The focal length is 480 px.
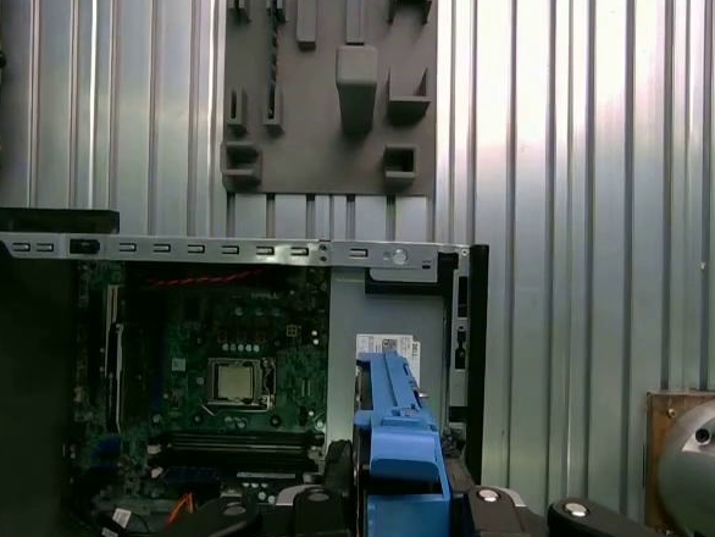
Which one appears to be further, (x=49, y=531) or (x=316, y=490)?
(x=49, y=531)

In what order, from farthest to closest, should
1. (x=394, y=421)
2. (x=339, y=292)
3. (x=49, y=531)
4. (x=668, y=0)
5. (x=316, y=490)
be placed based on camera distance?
(x=668, y=0)
(x=49, y=531)
(x=339, y=292)
(x=394, y=421)
(x=316, y=490)

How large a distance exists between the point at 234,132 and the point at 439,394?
31.0cm

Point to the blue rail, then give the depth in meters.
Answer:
[400, 436], 0.126 meters

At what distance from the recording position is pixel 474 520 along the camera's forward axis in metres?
0.099

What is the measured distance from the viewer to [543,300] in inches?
18.76

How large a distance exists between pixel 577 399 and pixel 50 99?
1.989ft

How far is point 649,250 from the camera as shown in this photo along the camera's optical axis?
475 mm

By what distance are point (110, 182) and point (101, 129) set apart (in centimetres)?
5.3

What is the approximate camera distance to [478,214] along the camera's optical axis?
0.477 metres

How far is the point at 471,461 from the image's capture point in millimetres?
308

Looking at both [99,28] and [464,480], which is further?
[99,28]

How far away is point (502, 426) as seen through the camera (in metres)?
0.478

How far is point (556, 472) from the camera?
18.82 inches

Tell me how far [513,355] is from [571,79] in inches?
11.12

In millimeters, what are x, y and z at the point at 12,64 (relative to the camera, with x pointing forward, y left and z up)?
(481, 345, 204)

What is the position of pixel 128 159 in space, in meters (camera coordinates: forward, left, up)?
(0.479, 0.227, 0.109)

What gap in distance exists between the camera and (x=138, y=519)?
1.407 feet
